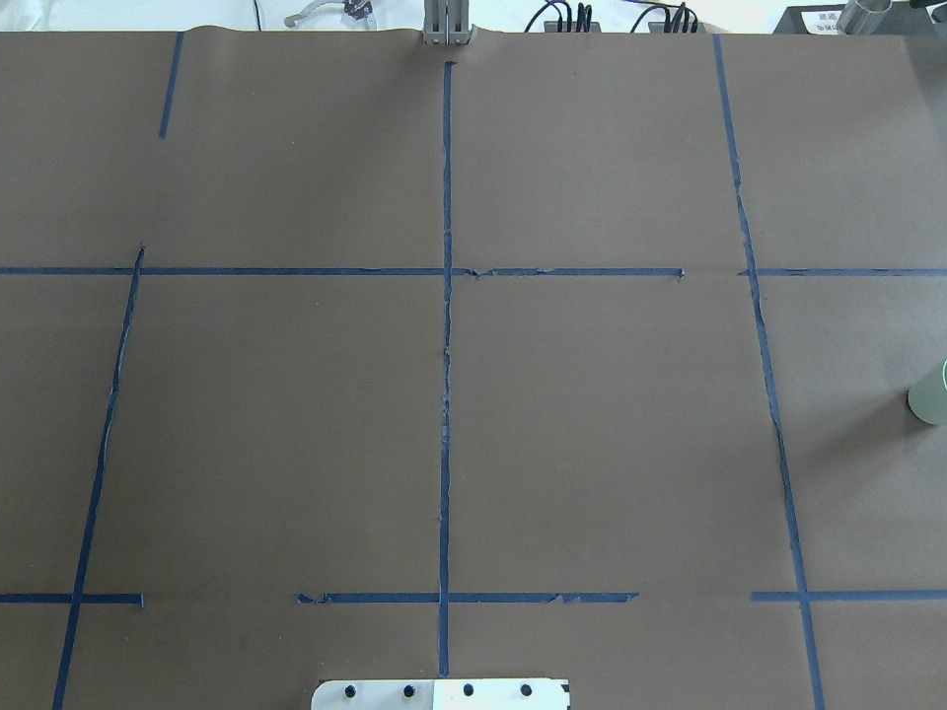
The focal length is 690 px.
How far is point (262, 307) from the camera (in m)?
0.880
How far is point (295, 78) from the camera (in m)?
1.012
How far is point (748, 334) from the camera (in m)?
0.867
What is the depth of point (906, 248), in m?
0.918
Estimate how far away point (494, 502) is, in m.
0.795
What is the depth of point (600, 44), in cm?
103.3
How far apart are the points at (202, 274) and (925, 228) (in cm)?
96.2
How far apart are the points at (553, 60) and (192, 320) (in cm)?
63.6
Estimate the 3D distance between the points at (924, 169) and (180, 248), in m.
1.024
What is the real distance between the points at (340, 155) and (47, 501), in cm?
56.8
